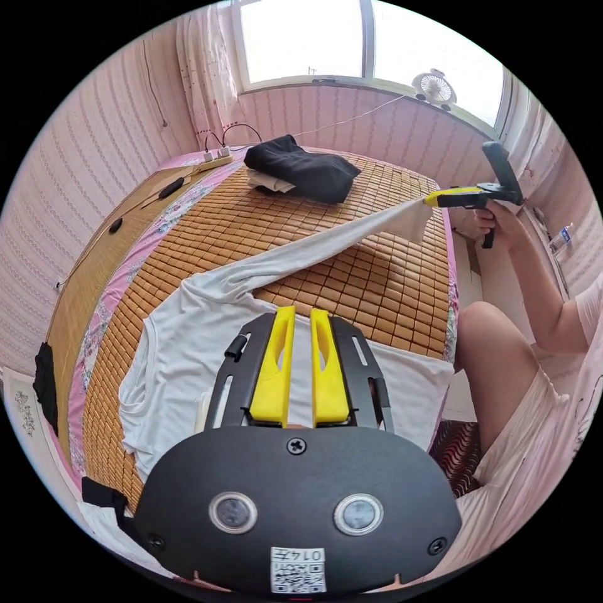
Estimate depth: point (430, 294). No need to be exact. Approximately 33 cm
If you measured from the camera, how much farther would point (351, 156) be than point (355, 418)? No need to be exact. Approximately 54 cm
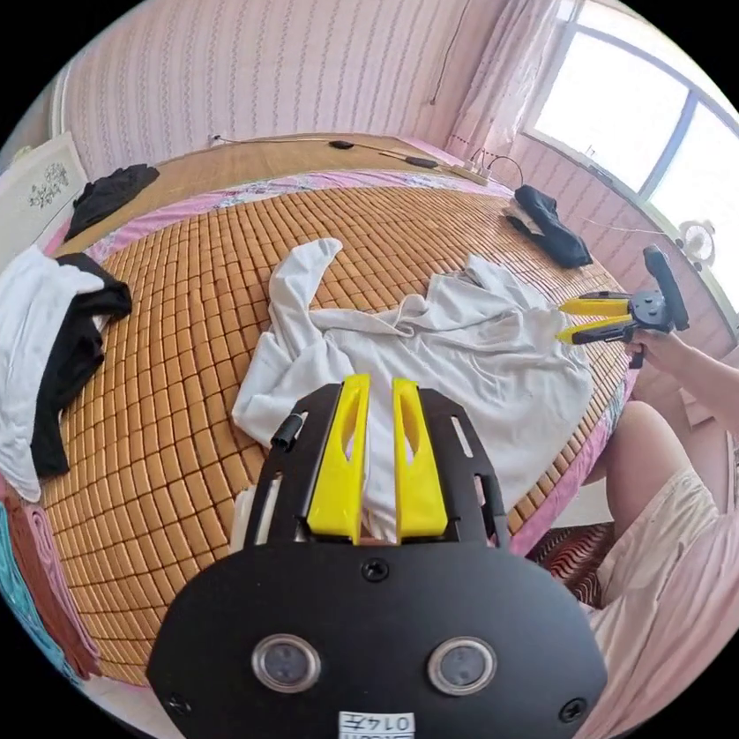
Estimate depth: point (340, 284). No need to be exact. Approximately 39 cm
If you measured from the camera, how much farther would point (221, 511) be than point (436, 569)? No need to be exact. Approximately 16 cm
